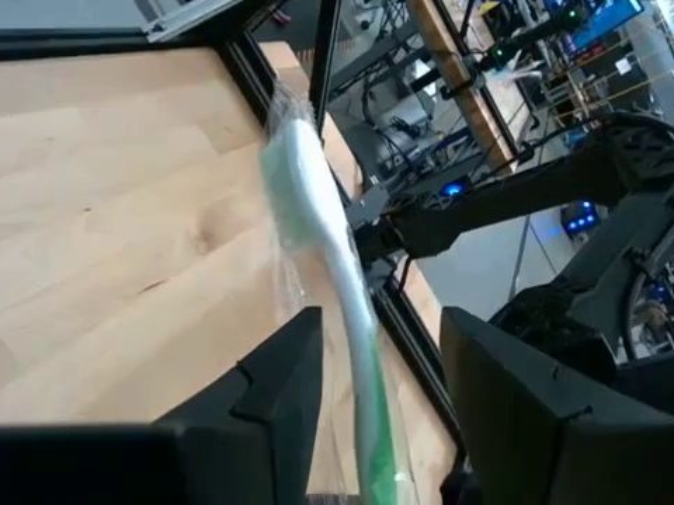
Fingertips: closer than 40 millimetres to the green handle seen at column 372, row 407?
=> yes
